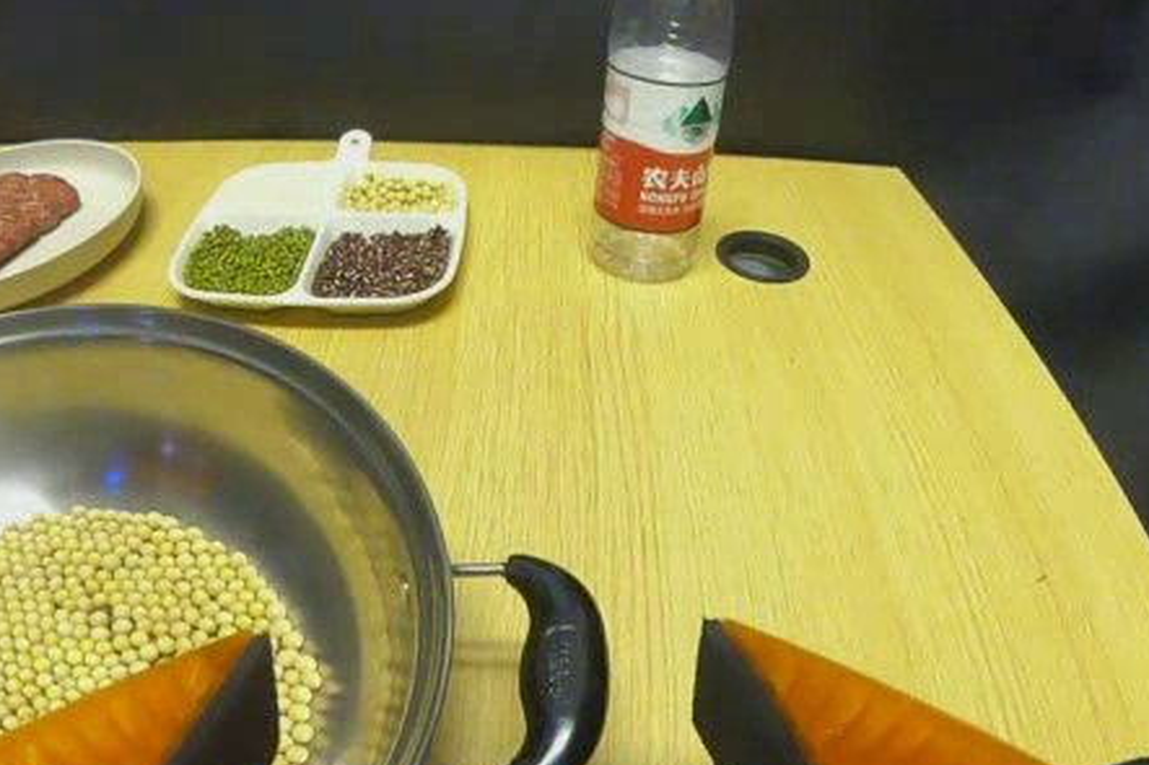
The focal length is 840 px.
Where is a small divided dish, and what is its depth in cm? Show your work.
Pixel: (271, 198)
Edge pixels: (193, 223), (465, 223)
Size in the image = 465 − 193 = 272 px
True size ≈ 15.9 cm
Distance = focal length × true size ÷ size in the image = 840 × 15.9 ÷ 272 = 49.1 cm
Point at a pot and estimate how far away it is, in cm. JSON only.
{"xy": [73, 405], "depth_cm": 28.7}
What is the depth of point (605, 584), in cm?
27.2
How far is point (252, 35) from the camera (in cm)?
54.3
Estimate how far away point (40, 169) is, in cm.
52.7
